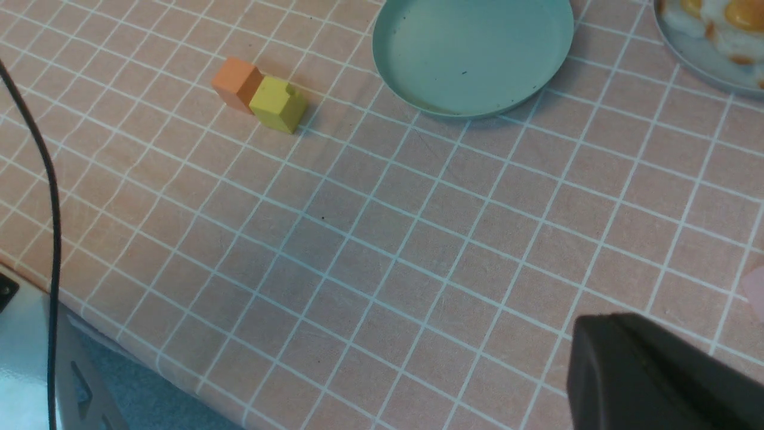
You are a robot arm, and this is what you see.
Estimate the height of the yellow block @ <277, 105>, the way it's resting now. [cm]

3.5 centimeters

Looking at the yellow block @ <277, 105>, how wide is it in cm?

4.7 centimeters

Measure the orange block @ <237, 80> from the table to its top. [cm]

3.6 centimeters

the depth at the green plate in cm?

51.5 centimeters

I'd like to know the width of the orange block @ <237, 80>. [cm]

4.2 centimeters

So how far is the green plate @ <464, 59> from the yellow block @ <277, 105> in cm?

18.0 centimeters

